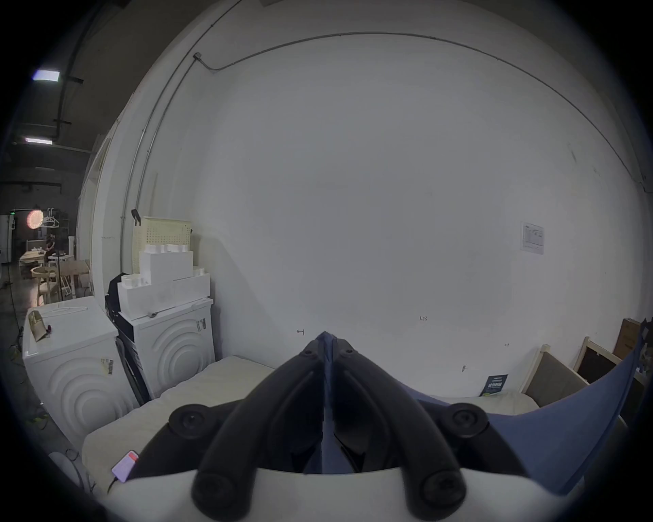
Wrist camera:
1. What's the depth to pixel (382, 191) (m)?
Maybe 0.908 m.
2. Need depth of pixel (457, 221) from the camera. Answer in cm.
81.2 cm, roughly.
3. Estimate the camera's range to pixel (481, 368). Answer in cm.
Depth: 77.6 cm.
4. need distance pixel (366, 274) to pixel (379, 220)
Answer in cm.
Best guess: 27.8 cm.
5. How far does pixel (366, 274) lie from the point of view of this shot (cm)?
About 95.0 cm.
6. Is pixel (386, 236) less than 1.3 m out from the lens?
yes
